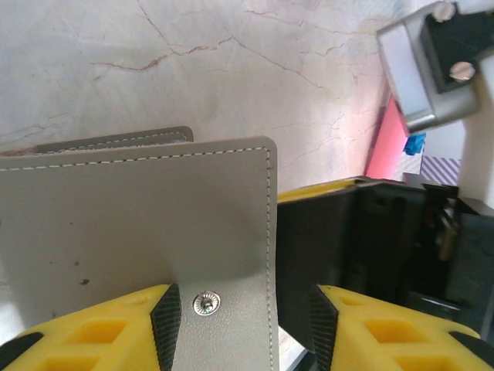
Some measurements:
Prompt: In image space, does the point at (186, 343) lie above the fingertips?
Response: No.

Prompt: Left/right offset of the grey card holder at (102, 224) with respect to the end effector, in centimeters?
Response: 4.0cm left, roughly.

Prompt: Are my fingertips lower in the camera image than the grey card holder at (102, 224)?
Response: Yes.

